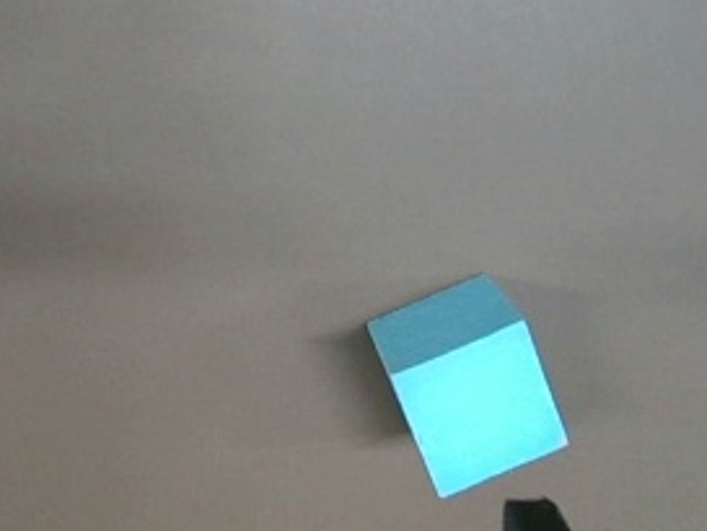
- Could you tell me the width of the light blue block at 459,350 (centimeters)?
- Measured across, the light blue block at 459,350 comes to 5.8 cm.
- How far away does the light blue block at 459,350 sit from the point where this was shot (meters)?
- The distance between the lens and the light blue block at 459,350 is 0.401 m.
